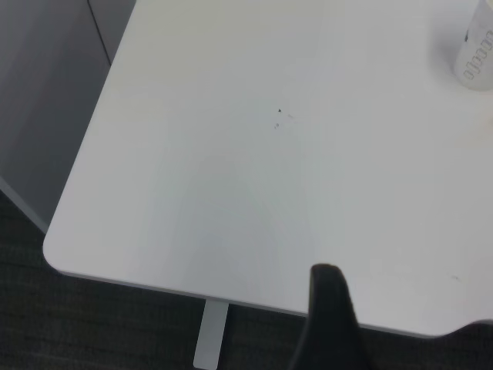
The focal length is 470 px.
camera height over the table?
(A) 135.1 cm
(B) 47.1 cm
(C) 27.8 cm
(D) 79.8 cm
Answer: B
